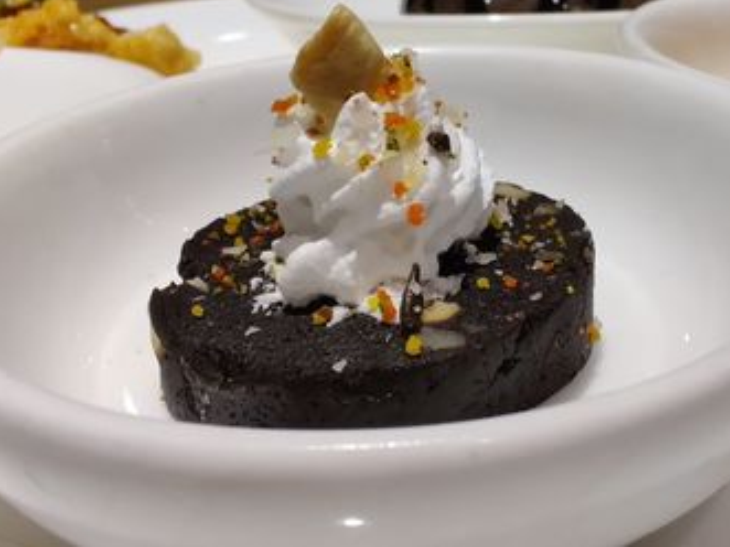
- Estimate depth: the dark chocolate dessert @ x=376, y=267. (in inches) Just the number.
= 8.2
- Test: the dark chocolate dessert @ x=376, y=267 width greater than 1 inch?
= Yes
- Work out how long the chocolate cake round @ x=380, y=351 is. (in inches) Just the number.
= 2.1
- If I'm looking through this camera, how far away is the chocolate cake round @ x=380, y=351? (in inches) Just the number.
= 7.7
